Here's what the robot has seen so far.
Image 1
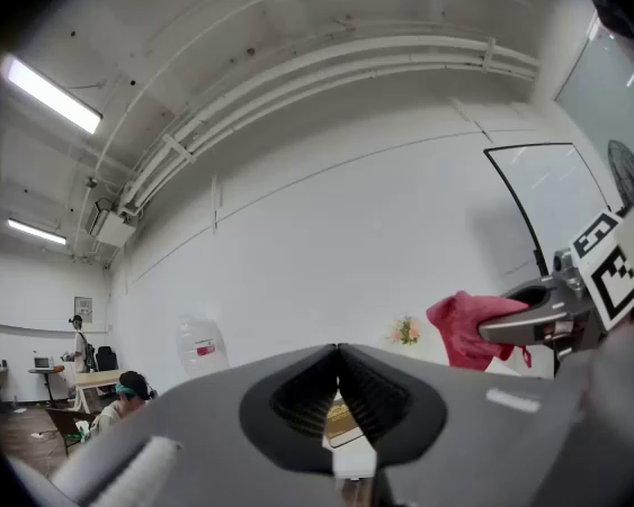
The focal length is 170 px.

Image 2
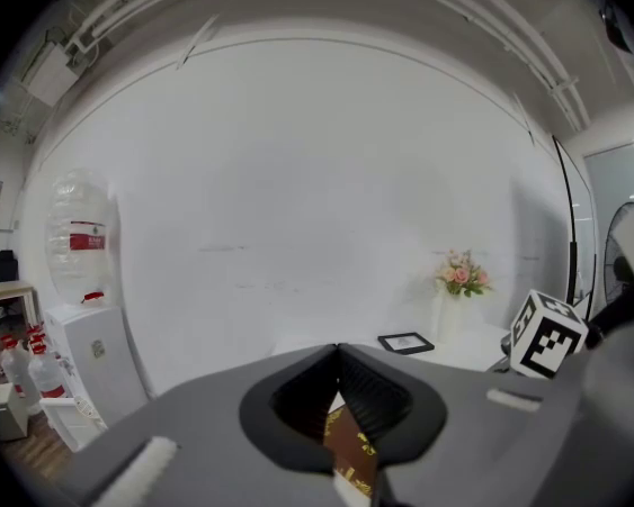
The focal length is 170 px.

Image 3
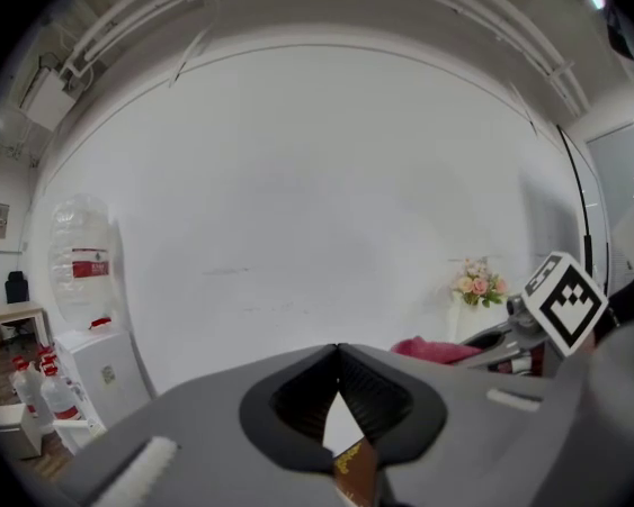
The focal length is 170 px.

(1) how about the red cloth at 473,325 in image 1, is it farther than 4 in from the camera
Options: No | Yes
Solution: Yes
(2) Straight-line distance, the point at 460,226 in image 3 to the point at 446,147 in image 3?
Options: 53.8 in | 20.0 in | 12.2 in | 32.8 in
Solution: 12.2 in
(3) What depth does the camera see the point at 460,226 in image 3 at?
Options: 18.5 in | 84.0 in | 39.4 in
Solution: 18.5 in
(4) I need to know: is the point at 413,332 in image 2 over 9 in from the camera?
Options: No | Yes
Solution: Yes
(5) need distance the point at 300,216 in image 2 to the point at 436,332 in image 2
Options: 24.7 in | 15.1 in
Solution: 24.7 in
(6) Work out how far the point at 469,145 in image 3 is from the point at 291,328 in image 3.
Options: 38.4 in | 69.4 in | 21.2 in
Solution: 38.4 in
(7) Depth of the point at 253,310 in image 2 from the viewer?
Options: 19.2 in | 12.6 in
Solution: 19.2 in
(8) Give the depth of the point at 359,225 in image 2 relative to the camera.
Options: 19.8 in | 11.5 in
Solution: 19.8 in
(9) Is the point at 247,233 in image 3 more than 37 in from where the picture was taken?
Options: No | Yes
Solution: No
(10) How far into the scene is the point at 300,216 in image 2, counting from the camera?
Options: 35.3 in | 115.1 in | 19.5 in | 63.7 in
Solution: 19.5 in
